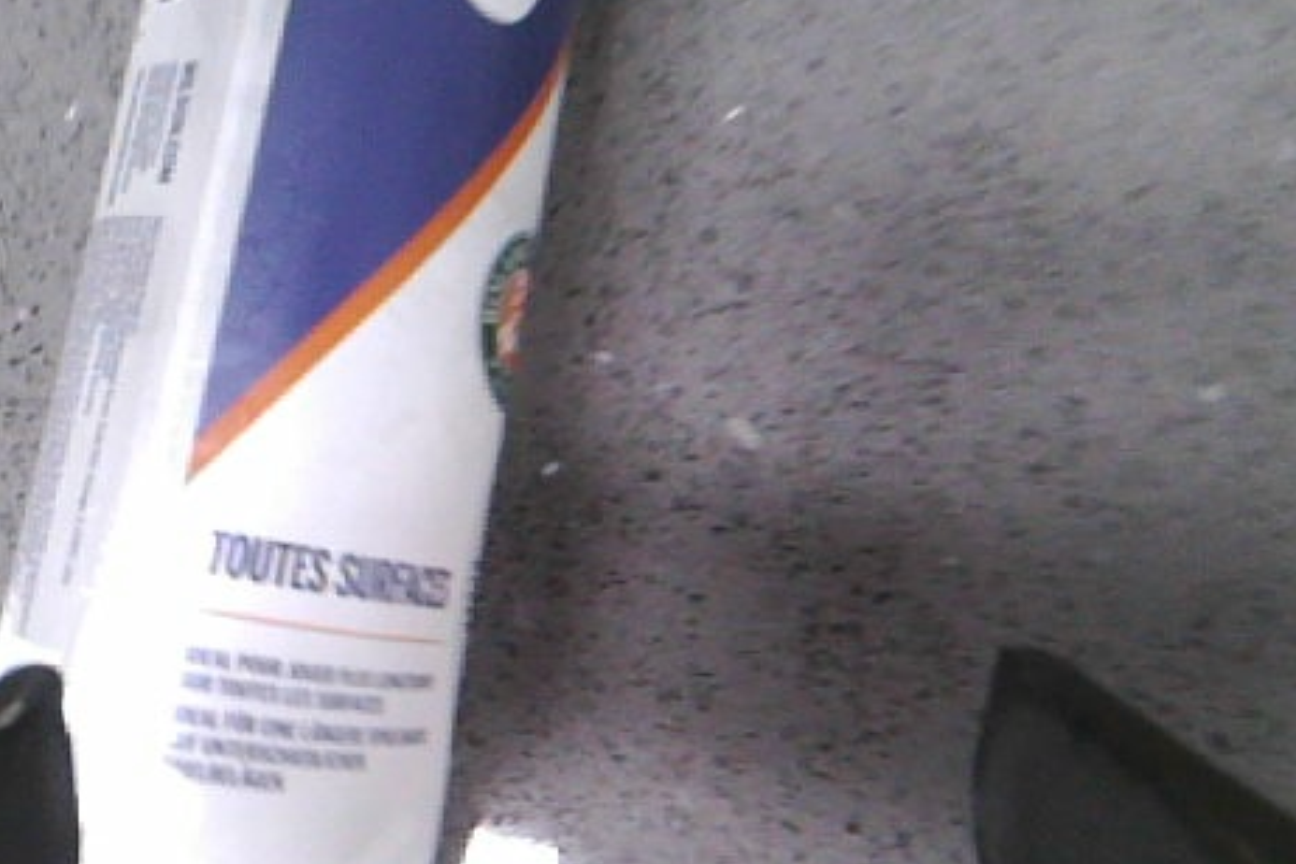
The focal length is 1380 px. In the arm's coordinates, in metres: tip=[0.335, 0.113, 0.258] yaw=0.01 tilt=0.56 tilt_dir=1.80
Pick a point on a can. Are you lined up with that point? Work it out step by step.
Can: at (270, 453)
Where the gripper would land: (667, 698)
Gap right in the picture ≈ -0.052 m
Gap up in the picture ≈ 0.039 m
Picture right, in the arm's axes = (cos(yaw), sin(yaw)) = (cos(0.01), sin(0.01)) = (1.000, 0.010)
Picture up, in the arm's axes = (-sin(yaw), cos(yaw)) = (-0.010, 1.000)
Move = gap right × picture right + gap up × picture up = -0.052 × (1.000, 0.010) + 0.039 × (-0.010, 1.000) = (-0.052, 0.038) m
Goal = tip + move = (0.335, 0.113) + (-0.052, 0.038) = (0.283, 0.151) m
Length of the move = √((-0.052)² + 0.038²) = 0.064 m
Lined up (within 0.02 m)? 0.064 ≥ 0.02, so no
